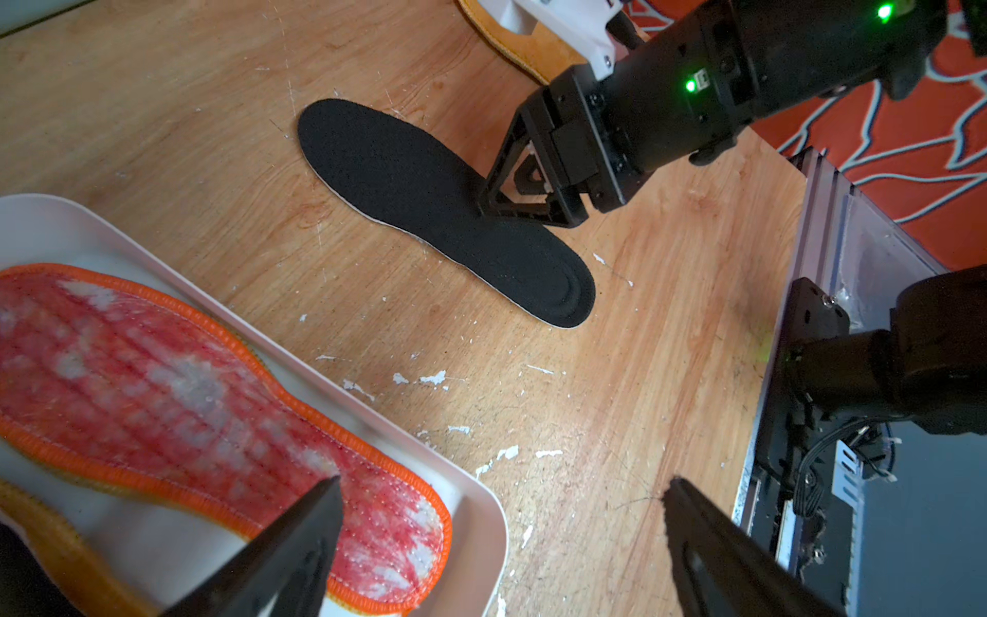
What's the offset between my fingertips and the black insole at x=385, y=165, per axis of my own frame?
Left 7.8 centimetres; up 5.7 centimetres; forward 18.9 centimetres

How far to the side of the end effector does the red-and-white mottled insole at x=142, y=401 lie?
Left 15.6 centimetres

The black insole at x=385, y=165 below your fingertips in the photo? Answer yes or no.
No

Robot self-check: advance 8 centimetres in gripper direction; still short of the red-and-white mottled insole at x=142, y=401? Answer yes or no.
No

